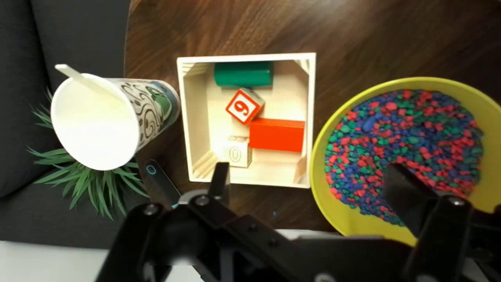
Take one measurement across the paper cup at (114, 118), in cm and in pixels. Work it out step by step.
True size: about 8.5 cm
Endpoints: (109, 169), (118, 78)
Size in the image = sqrt((118 - 109)^2 + (169 - 78)^2) = 91 px
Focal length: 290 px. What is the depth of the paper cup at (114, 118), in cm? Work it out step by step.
Distance = focal length * true size / size in the image = 290 * 8.5 / 91 = 27.1 cm
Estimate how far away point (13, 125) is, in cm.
102.4
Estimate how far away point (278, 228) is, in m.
0.386
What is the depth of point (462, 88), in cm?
23.0
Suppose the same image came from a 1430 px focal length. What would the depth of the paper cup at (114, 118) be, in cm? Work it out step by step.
Distance = focal length * true size / size in the image = 1430 * 8.5 / 91 = 133.6 cm
